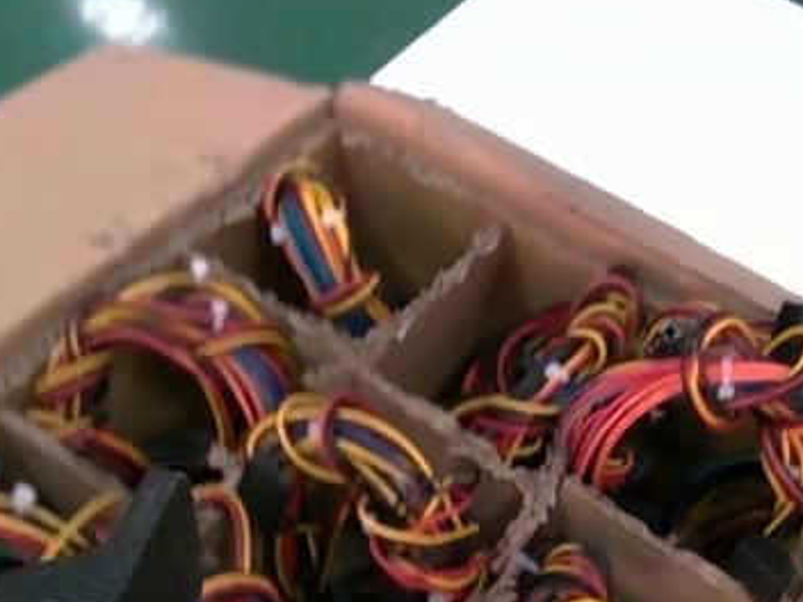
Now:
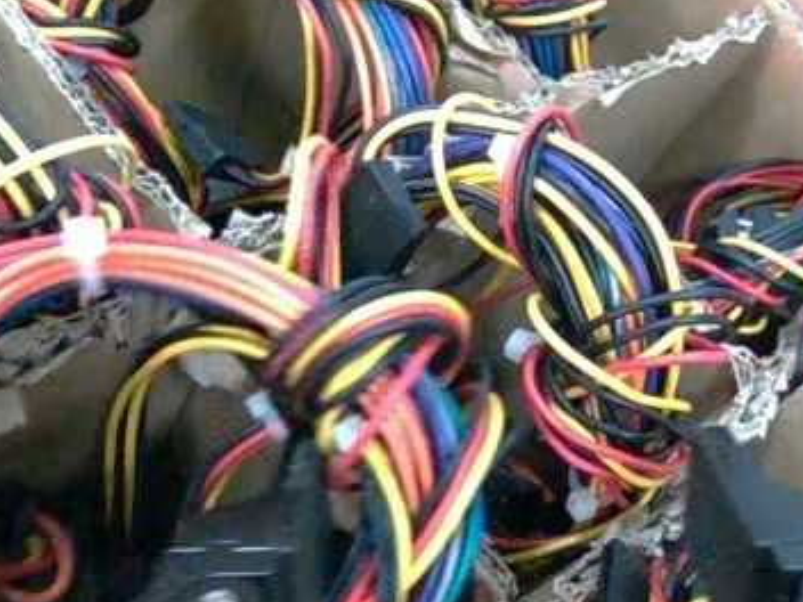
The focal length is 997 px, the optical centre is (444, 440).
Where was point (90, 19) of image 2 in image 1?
[76, 416]
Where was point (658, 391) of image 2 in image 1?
[451, 528]
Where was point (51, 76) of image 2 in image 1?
[67, 461]
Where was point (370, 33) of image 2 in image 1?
[238, 368]
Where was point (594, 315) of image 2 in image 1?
[393, 502]
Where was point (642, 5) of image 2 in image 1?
[426, 235]
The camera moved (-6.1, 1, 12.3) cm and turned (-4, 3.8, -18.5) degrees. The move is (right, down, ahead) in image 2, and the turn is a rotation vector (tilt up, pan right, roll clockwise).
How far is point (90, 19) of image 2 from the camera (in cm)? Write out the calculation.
In image 1: (76, 416)
Lens distortion: small
Without the rotation = (76, 416) rotated by (4, -3.8, 18.5) degrees = (36, 215)
Parallax in y = 215 - 19 = 196 px
Pixels from centre = 215 - 440 = -225 px
Depth = (focal length × move down - pixels from centre × move ahead) / parallax = (997 × 1 - (-225) × 12.3) / 196 = (997 - (-2767.5)) / 196 = 3764.5 / 196 = 19.2 cm
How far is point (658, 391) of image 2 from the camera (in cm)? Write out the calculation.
In image 1: (451, 528)
Lens distortion: small
Without the rotation = (451, 528) rotated by (4, -3.8, 18.5) degrees = (369, 447)
Parallax in x = 369 - 658 = -289 px
Pixels from centre = 369 - 444 = -75 px
Depth = (focal length × move right - pixels from centre × move ahead) / parallax = (997 × (-6.1) - (-75) × 12.3) / (-289) = (-6081.7 - (-922.5)) / (-289) = -5159.2 / (-289) = 17.9 cm
